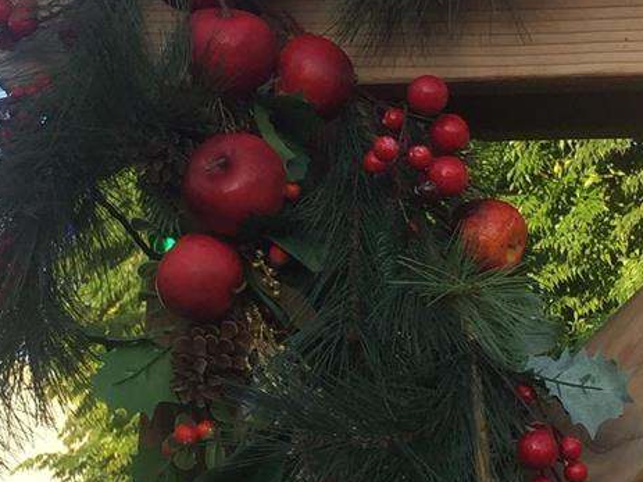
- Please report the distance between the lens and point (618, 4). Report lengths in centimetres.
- About 118.2cm
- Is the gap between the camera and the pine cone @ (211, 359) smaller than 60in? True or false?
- True
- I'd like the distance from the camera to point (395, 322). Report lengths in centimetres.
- About 109.8cm
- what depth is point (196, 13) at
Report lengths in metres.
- About 1.171m
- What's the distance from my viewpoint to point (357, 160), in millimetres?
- About 1167mm
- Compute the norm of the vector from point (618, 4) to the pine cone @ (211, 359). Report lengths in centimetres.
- About 36.9cm
